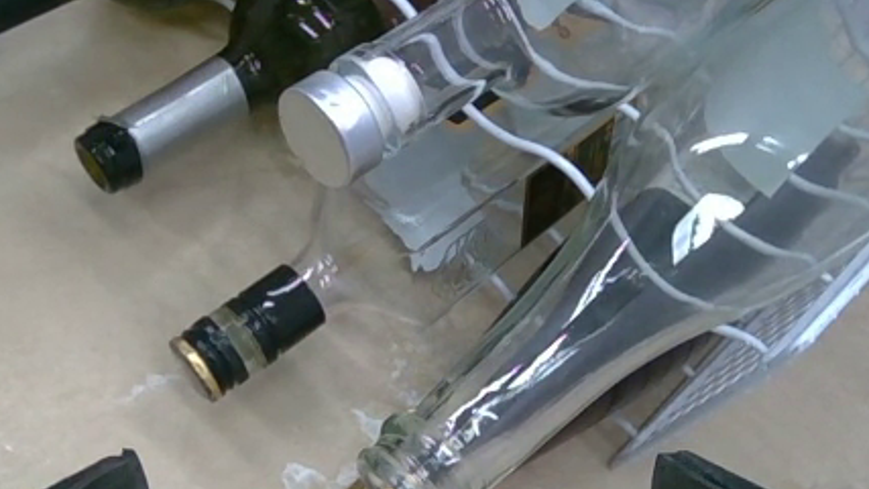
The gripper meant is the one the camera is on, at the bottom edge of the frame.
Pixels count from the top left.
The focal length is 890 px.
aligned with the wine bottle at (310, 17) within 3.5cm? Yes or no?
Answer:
no
